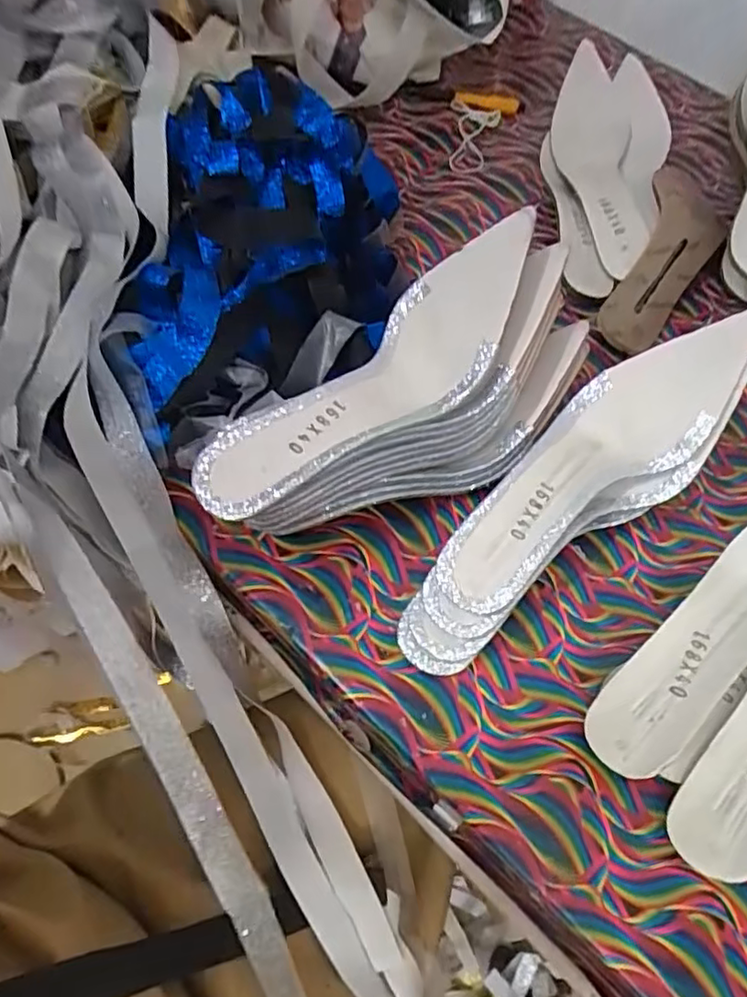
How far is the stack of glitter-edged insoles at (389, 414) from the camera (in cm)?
39.1
